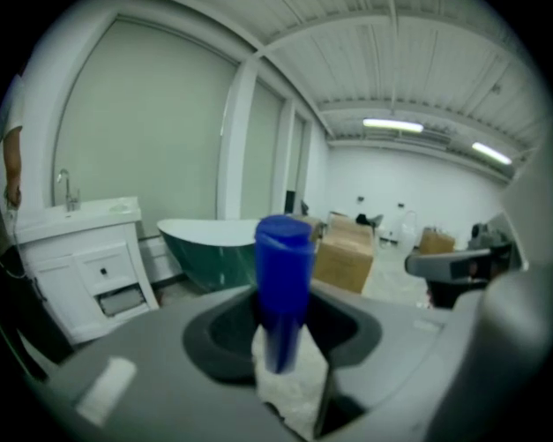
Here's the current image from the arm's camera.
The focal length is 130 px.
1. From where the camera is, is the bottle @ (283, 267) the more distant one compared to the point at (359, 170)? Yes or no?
No.
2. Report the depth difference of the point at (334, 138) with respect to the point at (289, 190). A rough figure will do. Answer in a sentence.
The distance from the camera to the point at (334, 138) exceeds that to the point at (289, 190) by 2 ft.
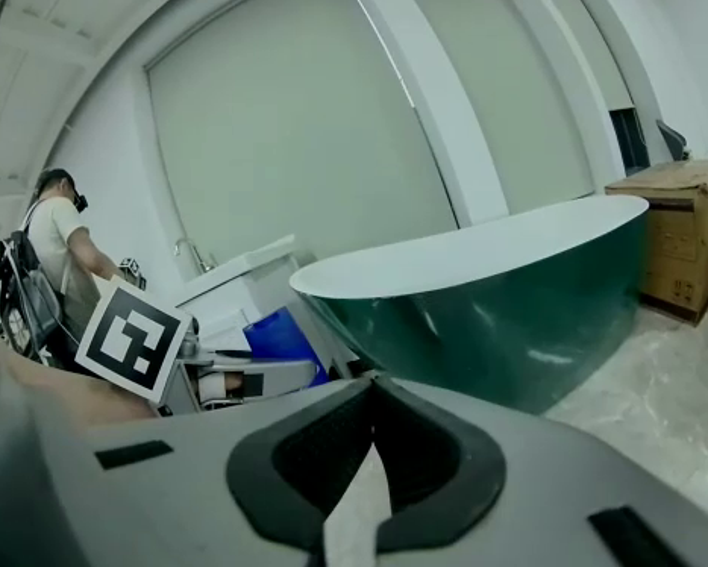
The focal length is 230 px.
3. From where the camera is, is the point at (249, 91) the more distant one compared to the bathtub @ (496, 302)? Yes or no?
Yes.
